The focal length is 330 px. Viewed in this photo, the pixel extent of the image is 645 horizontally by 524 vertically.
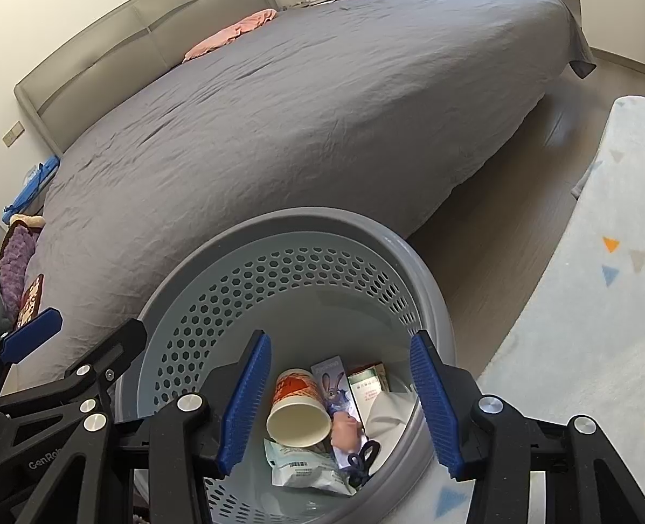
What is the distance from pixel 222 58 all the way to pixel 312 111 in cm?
102.9

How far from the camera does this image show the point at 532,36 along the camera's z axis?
0.568 meters

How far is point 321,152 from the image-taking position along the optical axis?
1.292 ft

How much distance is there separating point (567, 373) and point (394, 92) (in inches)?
16.70

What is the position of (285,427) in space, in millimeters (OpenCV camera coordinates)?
(-43, 184, 337)

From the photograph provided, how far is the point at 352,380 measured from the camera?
0.391m

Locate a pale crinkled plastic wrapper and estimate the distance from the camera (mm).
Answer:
(303, 470), 311 mm

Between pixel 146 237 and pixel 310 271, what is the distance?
20.0 centimetres

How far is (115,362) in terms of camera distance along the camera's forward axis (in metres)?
0.121

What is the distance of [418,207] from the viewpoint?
542 millimetres

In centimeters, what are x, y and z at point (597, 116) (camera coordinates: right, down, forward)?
(111.6, -60.7, 90.8)

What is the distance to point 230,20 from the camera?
1.776 metres

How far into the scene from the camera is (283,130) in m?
0.398

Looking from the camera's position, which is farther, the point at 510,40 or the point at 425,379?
the point at 510,40

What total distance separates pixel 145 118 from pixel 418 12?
33.86 inches

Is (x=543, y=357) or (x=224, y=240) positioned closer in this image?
(x=543, y=357)

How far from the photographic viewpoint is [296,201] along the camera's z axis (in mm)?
394

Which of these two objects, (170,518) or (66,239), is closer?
(170,518)
